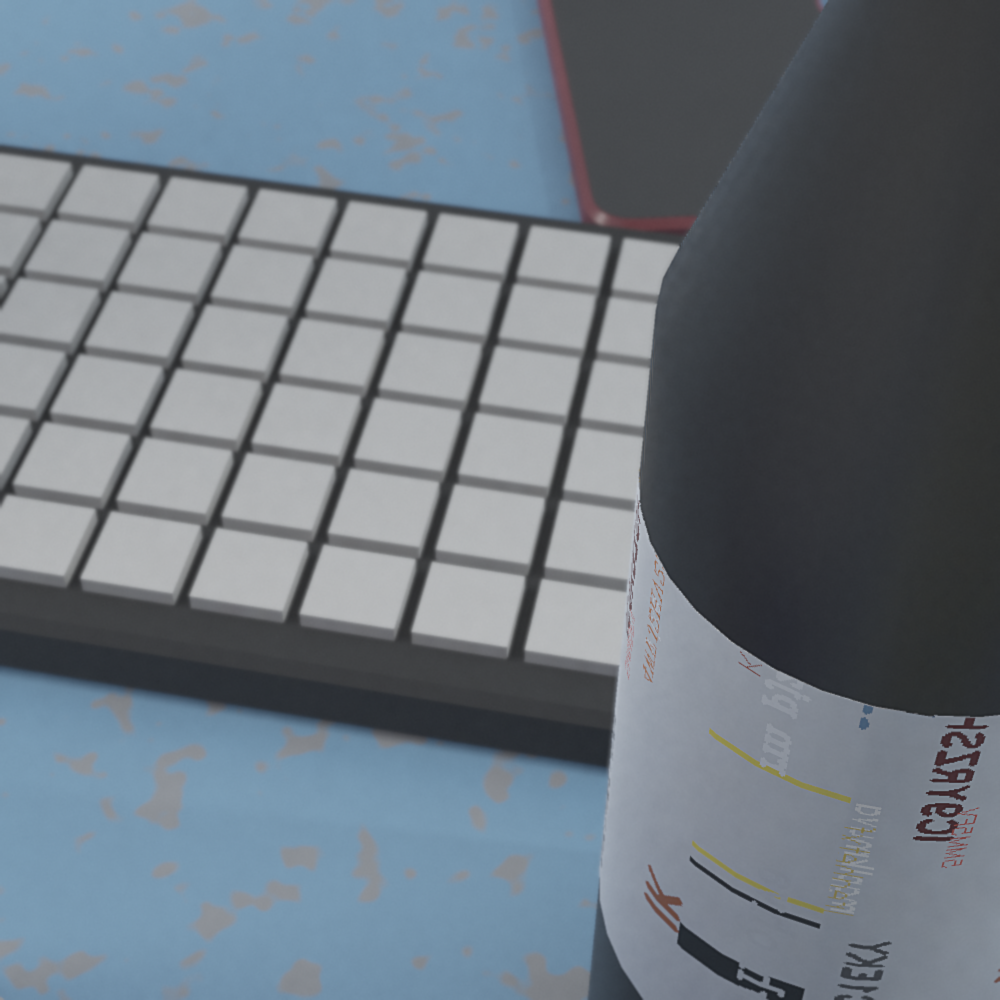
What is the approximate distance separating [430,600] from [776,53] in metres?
0.196

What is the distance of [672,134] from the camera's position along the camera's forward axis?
447 mm

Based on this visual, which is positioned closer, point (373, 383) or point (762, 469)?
point (762, 469)

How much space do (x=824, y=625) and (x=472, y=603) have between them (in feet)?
0.488

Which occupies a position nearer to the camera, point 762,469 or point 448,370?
point 762,469

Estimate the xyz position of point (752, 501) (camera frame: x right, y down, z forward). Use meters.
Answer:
(0.024, 0.000, 0.188)

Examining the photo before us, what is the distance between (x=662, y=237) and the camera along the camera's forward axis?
16.19 inches

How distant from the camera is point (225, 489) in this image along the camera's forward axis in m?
0.358

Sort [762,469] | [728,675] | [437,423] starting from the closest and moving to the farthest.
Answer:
1. [762,469]
2. [728,675]
3. [437,423]

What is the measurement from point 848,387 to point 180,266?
0.793 feet

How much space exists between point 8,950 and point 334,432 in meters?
0.109

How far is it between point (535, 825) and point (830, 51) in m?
0.178

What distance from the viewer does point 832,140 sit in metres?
0.173

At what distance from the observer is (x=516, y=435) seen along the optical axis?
14.36 inches

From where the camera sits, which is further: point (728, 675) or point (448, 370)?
point (448, 370)

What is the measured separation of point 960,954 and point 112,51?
331mm

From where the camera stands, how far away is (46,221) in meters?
0.411

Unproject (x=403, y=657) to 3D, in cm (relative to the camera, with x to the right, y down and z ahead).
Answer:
(-1.6, 2.6, 33.1)

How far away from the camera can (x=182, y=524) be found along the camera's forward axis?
13.68 inches

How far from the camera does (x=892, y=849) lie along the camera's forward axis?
212 millimetres

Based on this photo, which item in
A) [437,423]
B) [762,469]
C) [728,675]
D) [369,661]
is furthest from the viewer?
[437,423]

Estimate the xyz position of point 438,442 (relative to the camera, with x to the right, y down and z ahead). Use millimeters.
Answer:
(-11, -10, 363)

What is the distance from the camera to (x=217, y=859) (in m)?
0.319
